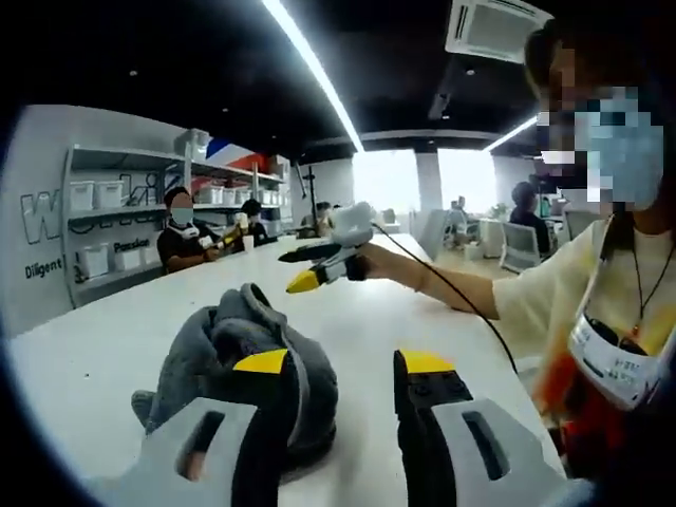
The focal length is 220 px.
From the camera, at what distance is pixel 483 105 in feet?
9.581

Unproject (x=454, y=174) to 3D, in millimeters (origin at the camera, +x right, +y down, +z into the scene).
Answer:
(2987, -2066, 5123)

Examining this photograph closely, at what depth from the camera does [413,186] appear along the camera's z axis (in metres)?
5.560

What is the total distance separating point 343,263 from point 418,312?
173 mm

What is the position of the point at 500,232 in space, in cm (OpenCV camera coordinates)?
(295.3, -37.6, 340.4)

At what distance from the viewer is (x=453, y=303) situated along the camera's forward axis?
0.381 m

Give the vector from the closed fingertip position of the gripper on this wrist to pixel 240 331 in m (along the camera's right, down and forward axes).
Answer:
(-0.086, 0.018, 0.050)

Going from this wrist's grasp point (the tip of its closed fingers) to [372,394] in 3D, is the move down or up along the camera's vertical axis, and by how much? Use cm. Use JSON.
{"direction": "down", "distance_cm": 10.2}

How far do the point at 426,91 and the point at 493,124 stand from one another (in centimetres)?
219.1

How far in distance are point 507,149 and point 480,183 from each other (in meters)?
1.465

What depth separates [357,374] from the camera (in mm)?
243

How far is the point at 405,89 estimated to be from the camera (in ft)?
9.511

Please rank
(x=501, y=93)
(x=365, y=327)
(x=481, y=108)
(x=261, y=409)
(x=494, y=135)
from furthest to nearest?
1. (x=494, y=135)
2. (x=481, y=108)
3. (x=501, y=93)
4. (x=365, y=327)
5. (x=261, y=409)

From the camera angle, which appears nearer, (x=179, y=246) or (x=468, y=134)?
(x=179, y=246)

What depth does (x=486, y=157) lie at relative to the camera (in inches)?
185.41

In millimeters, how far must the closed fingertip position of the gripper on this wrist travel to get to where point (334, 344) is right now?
210

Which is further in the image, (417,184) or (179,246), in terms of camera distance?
(417,184)

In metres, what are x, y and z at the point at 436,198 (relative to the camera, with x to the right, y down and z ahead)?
(2.511, -1.452, 5.417)

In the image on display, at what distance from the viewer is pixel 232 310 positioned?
266 mm

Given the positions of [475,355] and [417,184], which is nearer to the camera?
[475,355]

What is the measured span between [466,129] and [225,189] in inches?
196.53

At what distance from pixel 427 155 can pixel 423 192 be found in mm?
1054

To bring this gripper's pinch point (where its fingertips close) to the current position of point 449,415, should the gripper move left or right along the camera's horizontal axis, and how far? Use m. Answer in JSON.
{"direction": "right", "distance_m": 0.044}

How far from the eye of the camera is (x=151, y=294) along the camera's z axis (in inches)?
22.78

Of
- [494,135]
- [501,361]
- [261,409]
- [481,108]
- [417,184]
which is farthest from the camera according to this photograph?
[417,184]

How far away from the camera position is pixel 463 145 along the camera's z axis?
4.827 metres

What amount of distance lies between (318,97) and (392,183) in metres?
3.291
